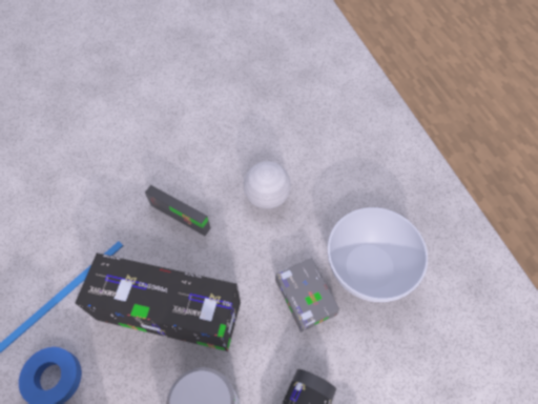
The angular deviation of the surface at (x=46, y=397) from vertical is 90 deg.
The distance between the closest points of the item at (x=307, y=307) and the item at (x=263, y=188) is 3.5 inches.
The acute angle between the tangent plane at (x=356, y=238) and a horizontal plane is 48 deg.
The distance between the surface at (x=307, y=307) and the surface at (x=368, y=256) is 4.8 inches.
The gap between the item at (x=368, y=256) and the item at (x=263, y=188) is 3.2 inches.
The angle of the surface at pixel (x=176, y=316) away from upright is 90 deg.
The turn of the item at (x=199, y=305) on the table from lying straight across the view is 13 deg.
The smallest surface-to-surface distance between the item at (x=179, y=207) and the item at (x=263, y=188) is 2.4 inches.
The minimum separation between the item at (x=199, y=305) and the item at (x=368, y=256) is 4.6 inches.
